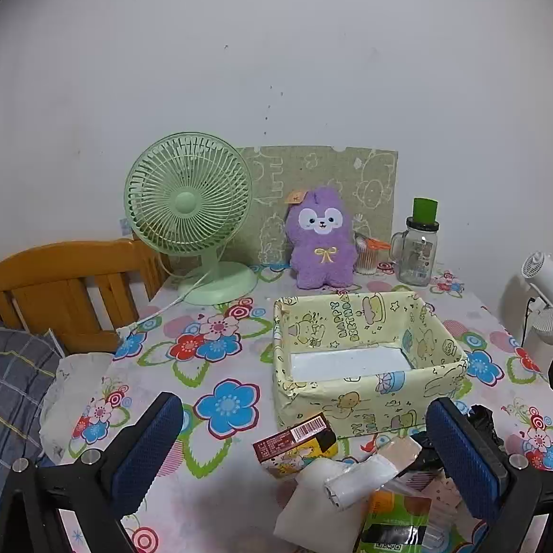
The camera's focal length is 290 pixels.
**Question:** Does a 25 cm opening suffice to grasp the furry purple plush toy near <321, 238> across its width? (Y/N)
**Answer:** Y

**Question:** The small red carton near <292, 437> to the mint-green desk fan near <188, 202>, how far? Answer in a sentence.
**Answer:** They're about 35.9 cm apart.

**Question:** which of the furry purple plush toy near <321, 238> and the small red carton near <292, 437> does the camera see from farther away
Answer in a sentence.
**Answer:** My answer is the furry purple plush toy.

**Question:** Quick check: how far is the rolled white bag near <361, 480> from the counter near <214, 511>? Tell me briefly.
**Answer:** approx 14.5 cm

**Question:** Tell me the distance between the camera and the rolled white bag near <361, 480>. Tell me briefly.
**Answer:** 21.6 cm, roughly.

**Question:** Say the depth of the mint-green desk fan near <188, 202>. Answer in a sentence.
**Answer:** It's 39.9 cm away.

